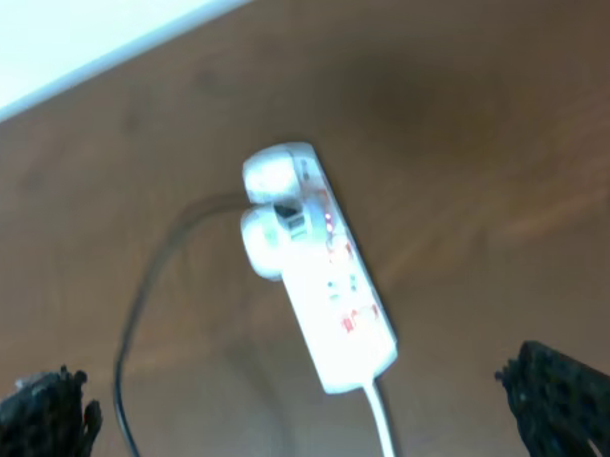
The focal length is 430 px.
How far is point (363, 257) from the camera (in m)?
0.389
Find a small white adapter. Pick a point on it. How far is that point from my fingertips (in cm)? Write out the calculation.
Where the fingertips would meet: pixel (278, 395), depth ~ 9.5 cm
Small white adapter: pixel (297, 233), depth ~ 34.4 cm
Forward = object depth - fingertip depth = 34.4 - 9.5 = 24.9 cm
Right of the fingertips ~ 1.4 cm
Down from the fingertips ~ -3.8 cm
Straight-line distance = sqrt(forward**2 + right**2 + down**2) = sqrt(24.9**2 + 1.4**2 + (-3.8)**2) = 25.2 cm
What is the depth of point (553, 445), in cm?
7.2
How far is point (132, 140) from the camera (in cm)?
47.2
